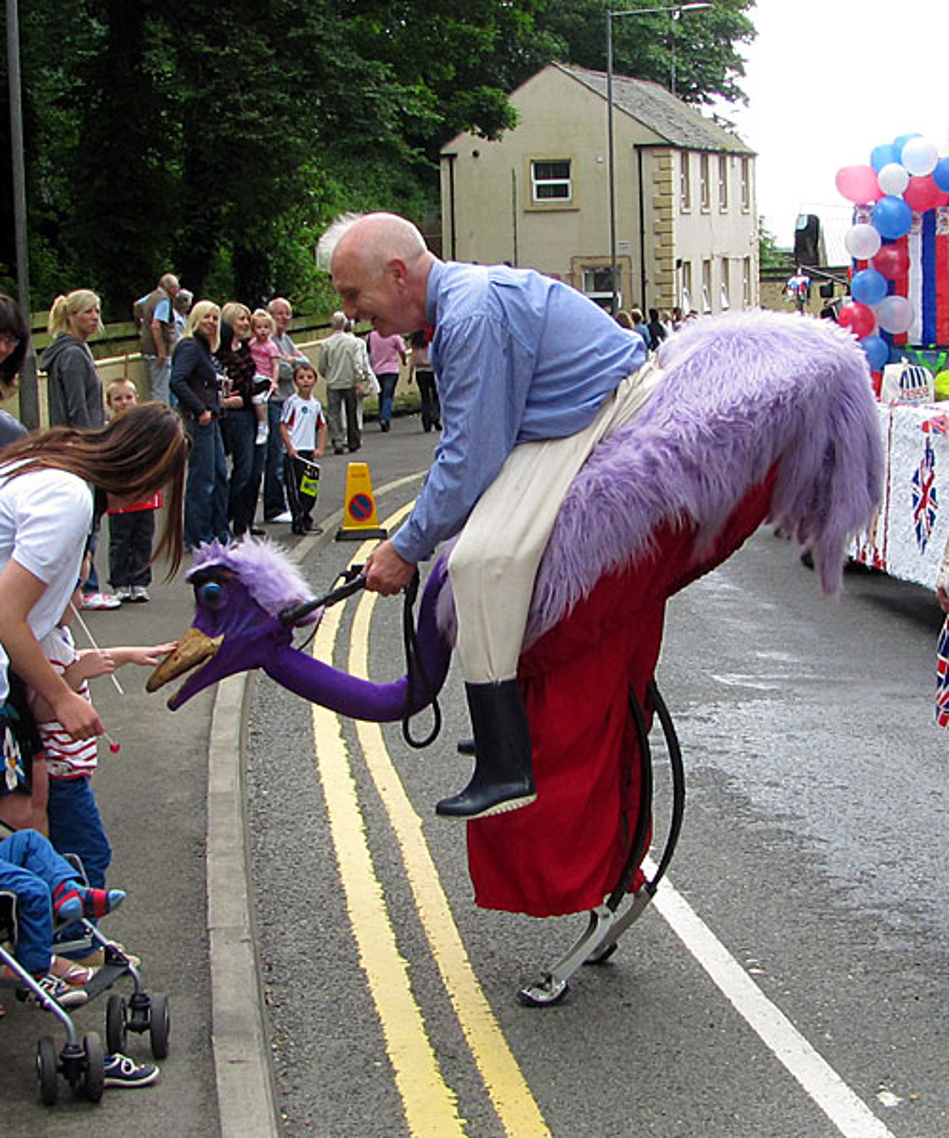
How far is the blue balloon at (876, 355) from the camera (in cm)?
1643.8
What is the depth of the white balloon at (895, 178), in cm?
1598.4
